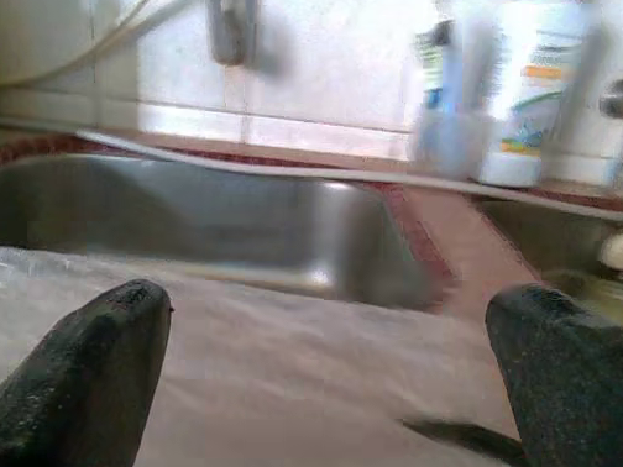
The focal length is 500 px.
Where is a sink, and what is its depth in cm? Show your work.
Pixel: (198, 225)
Opposite edges: (168, 263), (183, 163)
Apparent size = √((183 − 168)² + (263 − 163)²) = 101 px
Actual size ≈ 12.5 cm
Depth = focal length × actual size / apparent size = 500 × 12.5 / 101 = 61.9 cm
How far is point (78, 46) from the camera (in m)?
0.596
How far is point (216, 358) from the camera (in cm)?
19.9
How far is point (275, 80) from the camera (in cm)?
60.6
